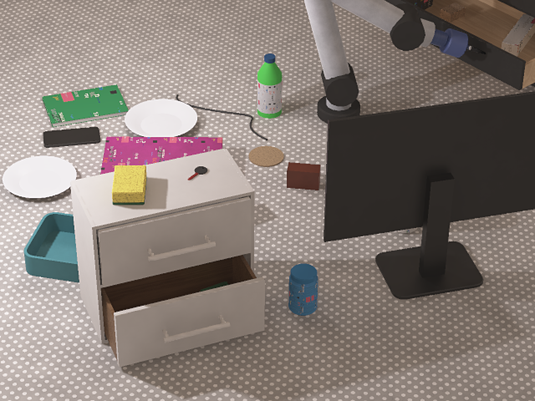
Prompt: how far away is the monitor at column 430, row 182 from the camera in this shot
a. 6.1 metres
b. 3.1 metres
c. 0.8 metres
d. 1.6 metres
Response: b

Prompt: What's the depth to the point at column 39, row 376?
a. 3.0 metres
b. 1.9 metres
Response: a

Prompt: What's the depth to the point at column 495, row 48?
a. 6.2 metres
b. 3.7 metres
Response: b

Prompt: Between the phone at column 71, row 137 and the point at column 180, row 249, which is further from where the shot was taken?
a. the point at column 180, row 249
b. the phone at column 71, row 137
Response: b

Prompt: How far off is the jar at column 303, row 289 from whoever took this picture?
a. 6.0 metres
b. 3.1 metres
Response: b

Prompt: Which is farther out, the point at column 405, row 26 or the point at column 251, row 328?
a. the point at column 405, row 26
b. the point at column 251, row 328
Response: a

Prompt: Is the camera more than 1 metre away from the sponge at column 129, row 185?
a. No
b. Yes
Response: b

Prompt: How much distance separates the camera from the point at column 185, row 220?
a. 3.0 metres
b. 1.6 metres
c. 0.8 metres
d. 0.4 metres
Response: a

